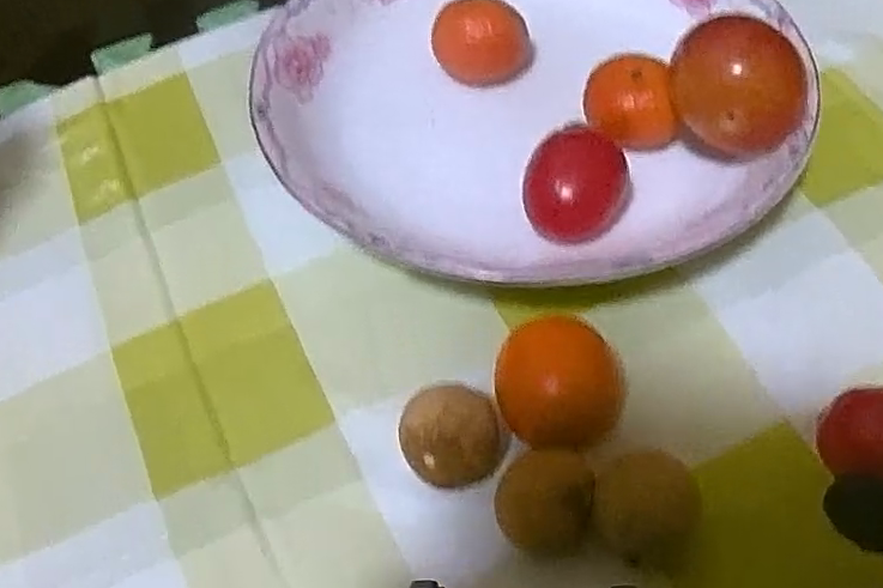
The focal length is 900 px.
**Question:** Plotting raw top-origin pixel (x, y) centers on a standard y-up chart, which point sits nearer the chart's bottom, the orange located at (555, 377) or the red tomato located at (575, 177)?
A. the red tomato B. the orange
**Answer:** A

**Question:** Which way should the red tomato located at (575, 177) slide to reach the farther side edge of the photo, right or left?
A. right B. left
**Answer:** B

**Question:** Trimming the picture strip by strip from its bottom, does the orange located at (555, 377) survive longer than the red tomato located at (575, 177)?
A. yes B. no
**Answer:** B

